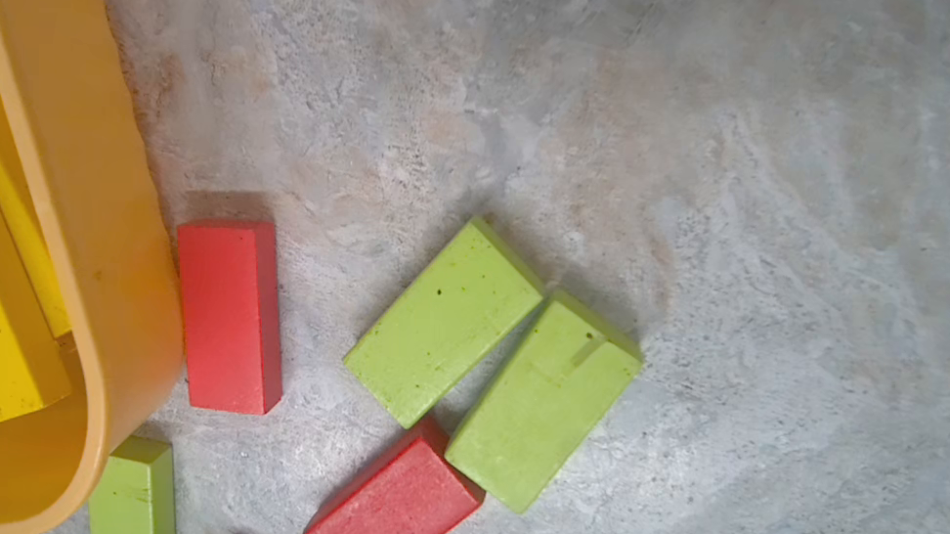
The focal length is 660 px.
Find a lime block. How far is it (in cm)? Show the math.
Position in the image: (441, 319)
Opposite edges: (371, 392), (513, 255)
Apparent size = sqrt((513 - 371)^2 + (392 - 255)^2) = 197 px
Physical size: about 6.1 cm
Depth = focal length * physical size / apparent size = 660 * 6.1 / 197 = 20.4 cm
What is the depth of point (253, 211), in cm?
22.5
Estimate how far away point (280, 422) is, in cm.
23.9
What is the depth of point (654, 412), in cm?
20.1
